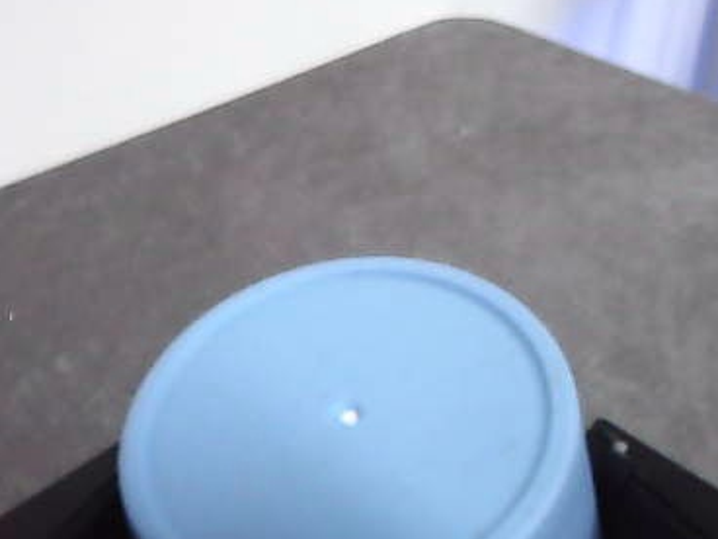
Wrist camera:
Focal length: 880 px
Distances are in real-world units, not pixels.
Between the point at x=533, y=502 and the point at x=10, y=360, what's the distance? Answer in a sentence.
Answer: Measured in 3D, the distance from the point at x=533, y=502 to the point at x=10, y=360 is 45.2 cm.
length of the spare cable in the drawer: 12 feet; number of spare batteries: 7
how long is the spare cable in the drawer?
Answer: 12 feet
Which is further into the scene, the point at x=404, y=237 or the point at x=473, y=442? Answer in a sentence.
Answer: Measured from the camera, the farther of the point at x=404, y=237 and the point at x=473, y=442 is the point at x=404, y=237.
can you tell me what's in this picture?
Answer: a round light blue plastic object, like an upside-down cup or a lid, is up close in front of a dark grey surface with rounded corners, with dark gripper parts on either side of it.
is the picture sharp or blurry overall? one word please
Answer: blurry
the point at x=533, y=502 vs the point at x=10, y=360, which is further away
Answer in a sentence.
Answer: Of the two, the point at x=533, y=502 and the point at x=10, y=360, the farther is the point at x=10, y=360.
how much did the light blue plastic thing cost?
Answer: can't tell its price from a photo.
